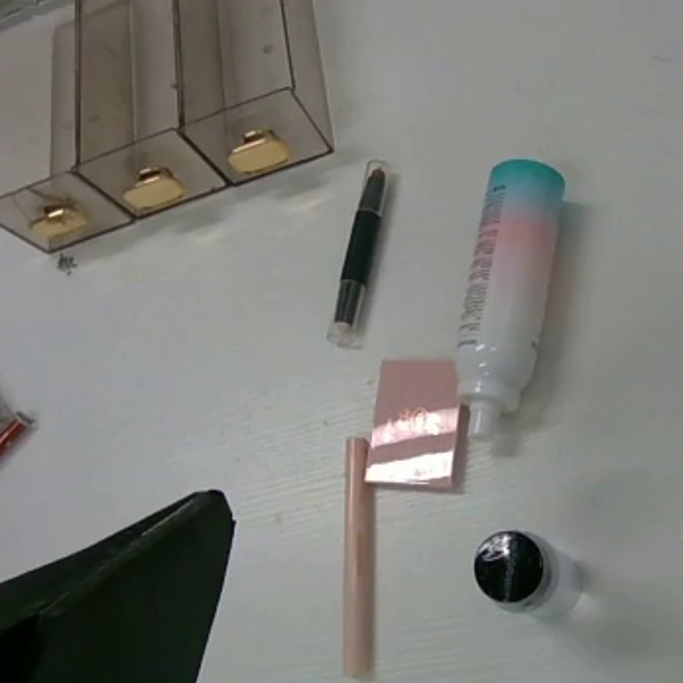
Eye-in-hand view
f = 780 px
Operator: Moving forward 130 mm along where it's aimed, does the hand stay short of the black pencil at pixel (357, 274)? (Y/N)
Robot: Y
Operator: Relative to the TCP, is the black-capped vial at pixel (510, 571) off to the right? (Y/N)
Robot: Y
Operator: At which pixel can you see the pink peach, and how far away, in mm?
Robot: I don't see the pink peach anywhere in the frame.
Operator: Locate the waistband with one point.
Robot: I can't find the waistband in this picture.
